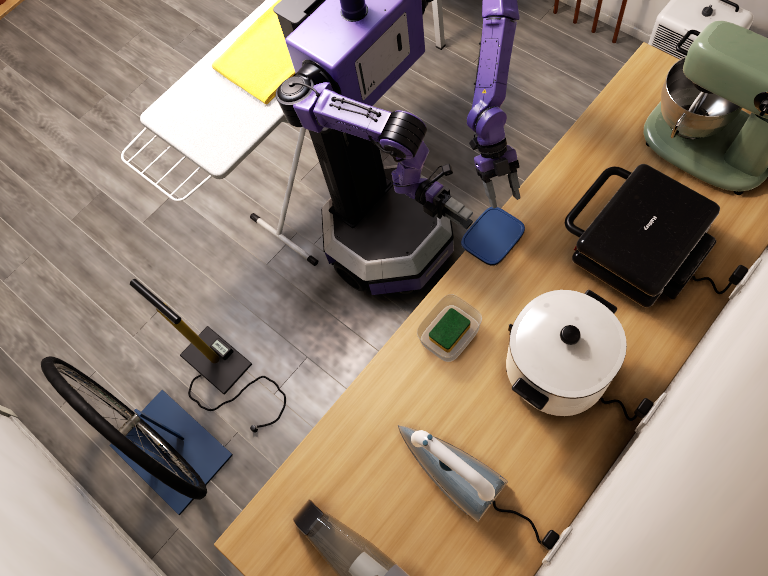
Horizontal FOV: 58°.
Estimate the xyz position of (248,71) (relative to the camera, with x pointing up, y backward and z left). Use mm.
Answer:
(677, -2185, 424)

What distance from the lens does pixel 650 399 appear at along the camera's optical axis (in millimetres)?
1639

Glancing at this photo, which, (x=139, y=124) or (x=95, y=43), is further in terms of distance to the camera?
(x=95, y=43)

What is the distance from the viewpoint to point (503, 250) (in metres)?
1.83

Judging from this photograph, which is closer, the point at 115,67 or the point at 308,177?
the point at 308,177

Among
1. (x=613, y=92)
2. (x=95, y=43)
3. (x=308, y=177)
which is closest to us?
(x=613, y=92)

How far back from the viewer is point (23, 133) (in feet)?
11.02

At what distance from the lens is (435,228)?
103.37 inches

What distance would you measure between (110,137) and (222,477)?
1725 millimetres

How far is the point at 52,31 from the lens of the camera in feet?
11.88

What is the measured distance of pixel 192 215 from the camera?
10.051 ft

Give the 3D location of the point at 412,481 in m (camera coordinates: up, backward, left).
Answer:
(-0.449, -1.621, -0.066)

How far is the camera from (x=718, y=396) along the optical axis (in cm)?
74.8

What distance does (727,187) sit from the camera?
181.8cm

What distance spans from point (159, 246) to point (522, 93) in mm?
1742

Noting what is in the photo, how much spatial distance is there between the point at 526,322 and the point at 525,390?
0.15m

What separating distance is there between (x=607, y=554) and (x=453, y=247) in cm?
209.7

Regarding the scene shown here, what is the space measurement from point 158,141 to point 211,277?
78.7cm

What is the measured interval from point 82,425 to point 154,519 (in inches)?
19.32

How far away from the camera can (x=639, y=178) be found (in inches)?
68.71

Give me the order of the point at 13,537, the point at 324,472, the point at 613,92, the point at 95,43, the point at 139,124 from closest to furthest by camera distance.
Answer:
1. the point at 324,472
2. the point at 13,537
3. the point at 613,92
4. the point at 139,124
5. the point at 95,43

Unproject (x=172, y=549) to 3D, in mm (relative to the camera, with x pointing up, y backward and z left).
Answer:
(-933, -2492, 755)

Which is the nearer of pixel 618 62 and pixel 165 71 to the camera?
pixel 618 62
